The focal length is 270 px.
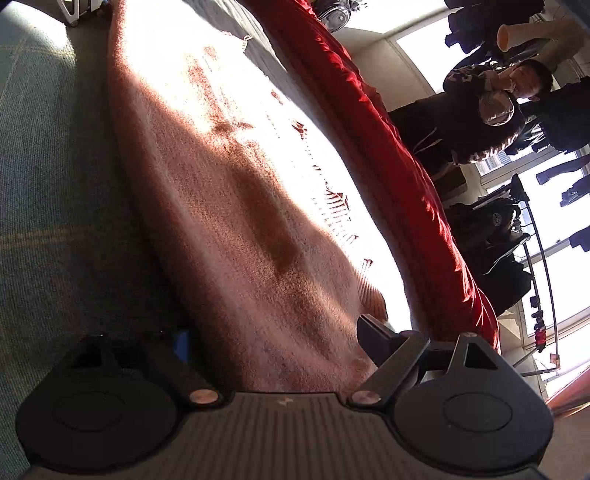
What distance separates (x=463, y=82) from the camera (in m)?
0.817

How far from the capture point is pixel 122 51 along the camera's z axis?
0.138 metres

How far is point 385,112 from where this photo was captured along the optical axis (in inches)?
35.43

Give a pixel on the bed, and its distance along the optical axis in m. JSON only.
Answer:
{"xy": [246, 221], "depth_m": 0.173}

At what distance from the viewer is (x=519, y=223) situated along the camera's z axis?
1133 millimetres

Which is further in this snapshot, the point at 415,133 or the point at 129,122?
the point at 415,133

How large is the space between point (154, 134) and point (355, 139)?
0.591m

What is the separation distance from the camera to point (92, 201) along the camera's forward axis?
0.368 ft

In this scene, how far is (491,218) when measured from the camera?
110.5 centimetres

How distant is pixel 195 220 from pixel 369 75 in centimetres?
251.1

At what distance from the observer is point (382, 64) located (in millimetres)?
1899

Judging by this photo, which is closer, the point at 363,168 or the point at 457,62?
the point at 363,168

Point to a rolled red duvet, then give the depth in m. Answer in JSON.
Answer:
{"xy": [387, 147], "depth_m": 0.613}

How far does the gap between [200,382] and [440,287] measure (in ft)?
2.181

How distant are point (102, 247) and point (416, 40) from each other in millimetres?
2795

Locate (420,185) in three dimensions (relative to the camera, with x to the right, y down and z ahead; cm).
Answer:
(32.9, -16.8, 61.0)

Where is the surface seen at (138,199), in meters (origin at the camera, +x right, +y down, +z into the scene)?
(-0.077, -0.028, 0.126)

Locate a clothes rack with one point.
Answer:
[542, 251]

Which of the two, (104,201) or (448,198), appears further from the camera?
(448,198)

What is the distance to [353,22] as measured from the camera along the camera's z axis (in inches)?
60.79

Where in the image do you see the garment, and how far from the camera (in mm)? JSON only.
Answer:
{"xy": [236, 206], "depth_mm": 172}
